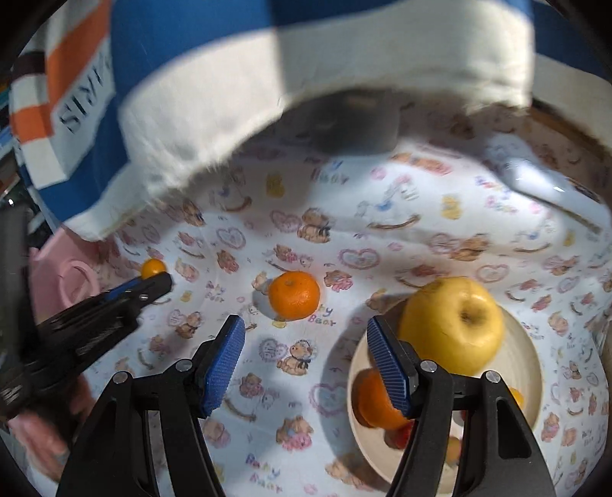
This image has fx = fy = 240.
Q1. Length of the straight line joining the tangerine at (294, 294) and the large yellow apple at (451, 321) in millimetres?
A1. The segment joining the tangerine at (294, 294) and the large yellow apple at (451, 321) has a length of 137 mm.

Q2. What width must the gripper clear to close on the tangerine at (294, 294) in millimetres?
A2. The estimated width of the tangerine at (294, 294) is 48 mm.

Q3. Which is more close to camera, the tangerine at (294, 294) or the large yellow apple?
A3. Of the two, the tangerine at (294, 294) and the large yellow apple, the one nearest the camera is the large yellow apple.

